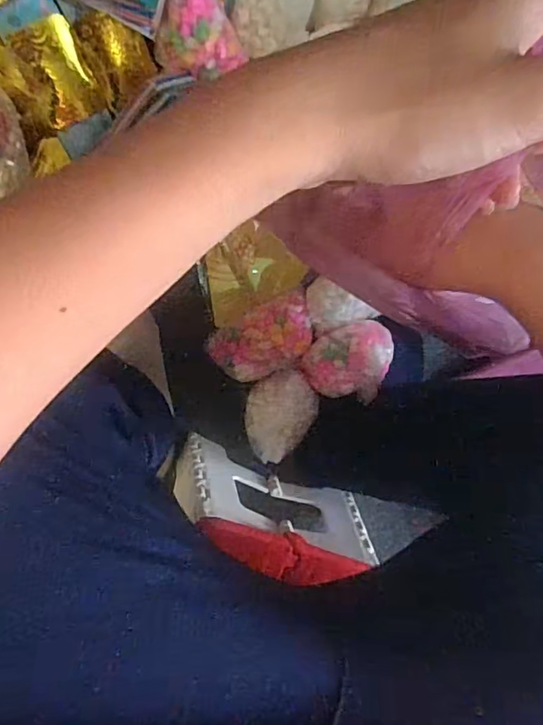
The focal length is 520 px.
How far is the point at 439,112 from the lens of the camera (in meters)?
0.146

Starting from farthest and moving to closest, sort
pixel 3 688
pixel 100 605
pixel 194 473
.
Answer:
pixel 194 473, pixel 100 605, pixel 3 688

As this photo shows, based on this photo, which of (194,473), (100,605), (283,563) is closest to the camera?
(100,605)

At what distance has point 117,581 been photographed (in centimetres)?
26.3

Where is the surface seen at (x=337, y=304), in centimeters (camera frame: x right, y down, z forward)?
(7.7, -6.8, 60.7)

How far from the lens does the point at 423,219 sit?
0.241m

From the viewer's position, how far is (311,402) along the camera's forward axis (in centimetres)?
63.2

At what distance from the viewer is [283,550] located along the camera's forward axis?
49.8cm

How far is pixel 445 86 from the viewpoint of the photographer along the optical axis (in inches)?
5.65

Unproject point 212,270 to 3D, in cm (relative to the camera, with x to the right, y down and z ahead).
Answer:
(-7.4, -11.5, 64.7)

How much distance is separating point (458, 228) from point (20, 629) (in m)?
0.259

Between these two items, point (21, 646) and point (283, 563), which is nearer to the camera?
point (21, 646)

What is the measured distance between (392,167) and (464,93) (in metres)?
0.027

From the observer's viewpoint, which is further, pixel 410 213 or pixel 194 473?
pixel 194 473

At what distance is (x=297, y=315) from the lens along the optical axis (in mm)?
612

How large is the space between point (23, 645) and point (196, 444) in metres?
0.432

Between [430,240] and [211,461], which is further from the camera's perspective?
[211,461]

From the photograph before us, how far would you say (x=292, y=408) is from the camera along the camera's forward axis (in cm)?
62.3

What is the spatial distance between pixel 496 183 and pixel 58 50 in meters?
0.502

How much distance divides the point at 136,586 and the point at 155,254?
18.0 cm

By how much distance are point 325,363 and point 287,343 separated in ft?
0.168

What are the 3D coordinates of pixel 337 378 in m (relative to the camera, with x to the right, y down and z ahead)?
(0.075, 0.018, 0.599)

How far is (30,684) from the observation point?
22.0 cm
